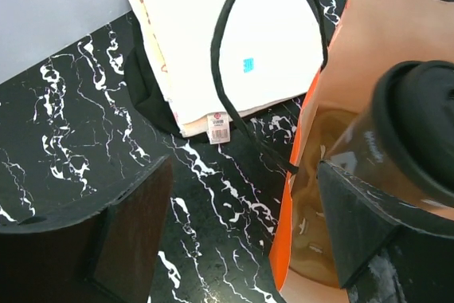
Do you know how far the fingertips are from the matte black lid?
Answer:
10.3 cm
